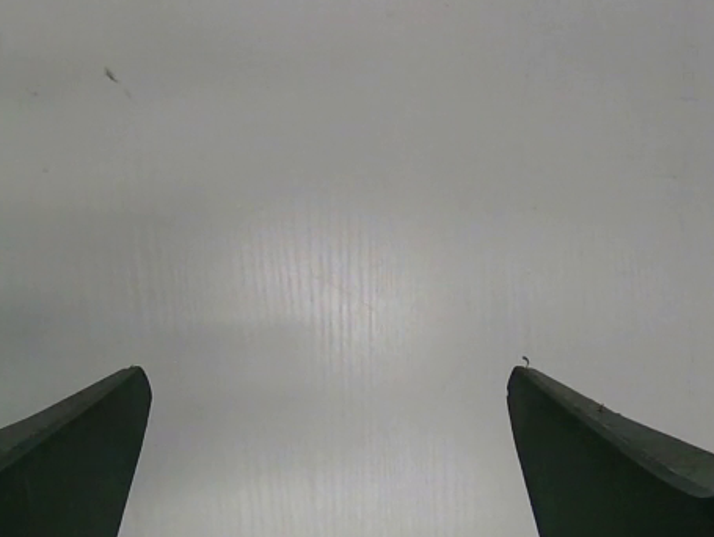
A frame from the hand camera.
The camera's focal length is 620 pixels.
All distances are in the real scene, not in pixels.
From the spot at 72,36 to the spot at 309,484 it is 0.230 metres.
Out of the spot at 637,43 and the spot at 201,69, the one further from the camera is the spot at 637,43.
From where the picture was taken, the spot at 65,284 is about 0.266 metres away.
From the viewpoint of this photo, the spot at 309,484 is 0.290 metres away.
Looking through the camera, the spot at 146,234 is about 0.276 metres away.
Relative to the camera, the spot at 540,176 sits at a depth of 0.323 metres.
